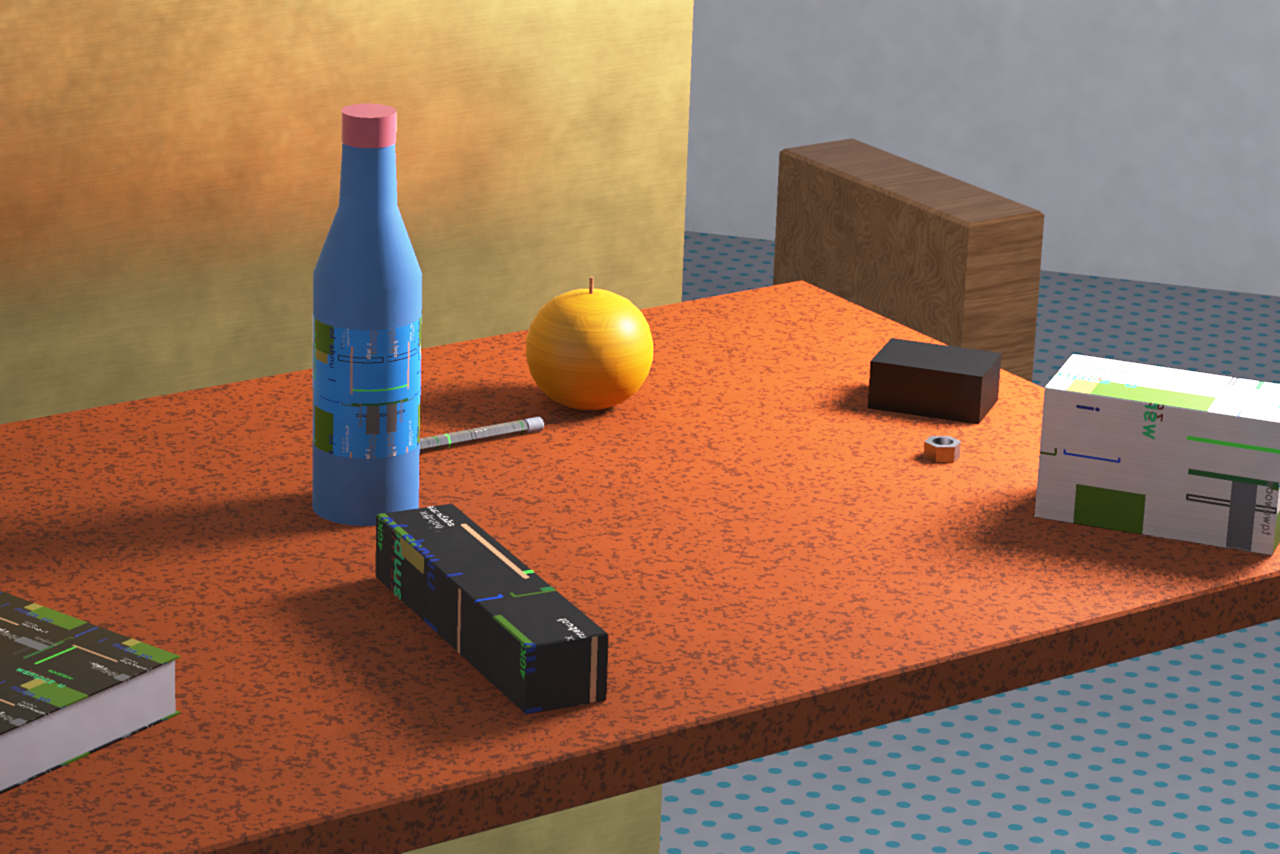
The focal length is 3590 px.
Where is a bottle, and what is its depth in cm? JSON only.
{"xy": [366, 336], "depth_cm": 196.7}
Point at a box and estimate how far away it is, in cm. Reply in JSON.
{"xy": [492, 608], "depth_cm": 180.3}
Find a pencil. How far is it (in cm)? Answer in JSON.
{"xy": [480, 434], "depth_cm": 213.3}
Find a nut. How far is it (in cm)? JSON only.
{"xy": [942, 449], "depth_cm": 212.8}
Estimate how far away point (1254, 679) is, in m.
3.663
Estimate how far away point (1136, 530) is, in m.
2.032
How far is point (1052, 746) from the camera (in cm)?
349.3
